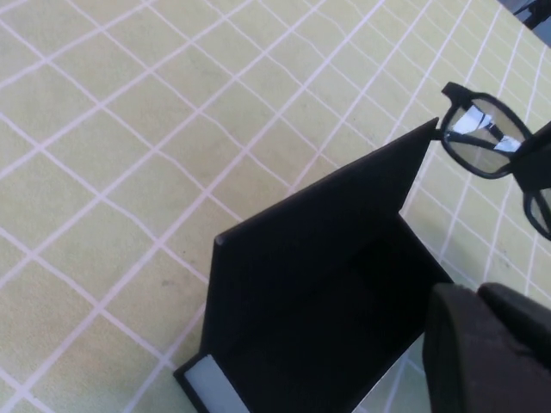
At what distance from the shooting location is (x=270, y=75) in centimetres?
38.8

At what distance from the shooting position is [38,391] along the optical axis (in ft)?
0.71

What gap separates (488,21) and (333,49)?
0.962ft

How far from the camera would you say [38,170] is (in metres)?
0.27

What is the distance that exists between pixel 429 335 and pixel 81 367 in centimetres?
16.9

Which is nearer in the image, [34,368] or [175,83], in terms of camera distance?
[34,368]

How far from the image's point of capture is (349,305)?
0.30m

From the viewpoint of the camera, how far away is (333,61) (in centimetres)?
43.6

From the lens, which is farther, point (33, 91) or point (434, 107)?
point (434, 107)

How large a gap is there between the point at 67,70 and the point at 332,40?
23.5 cm

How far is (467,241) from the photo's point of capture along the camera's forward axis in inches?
15.85

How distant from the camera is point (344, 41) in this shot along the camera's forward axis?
461 millimetres

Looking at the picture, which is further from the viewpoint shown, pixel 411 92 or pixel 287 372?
pixel 411 92

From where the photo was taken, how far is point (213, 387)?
23.0 cm

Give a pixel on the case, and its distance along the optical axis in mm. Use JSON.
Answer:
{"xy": [318, 285], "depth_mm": 293}

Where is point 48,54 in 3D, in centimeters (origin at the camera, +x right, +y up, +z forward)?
(-13.1, 9.3, 30.6)

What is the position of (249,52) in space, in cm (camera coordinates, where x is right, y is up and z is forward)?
(-1.7, 12.0, 39.0)

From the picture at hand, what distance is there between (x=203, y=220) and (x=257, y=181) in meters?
0.05

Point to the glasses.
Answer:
[486, 138]
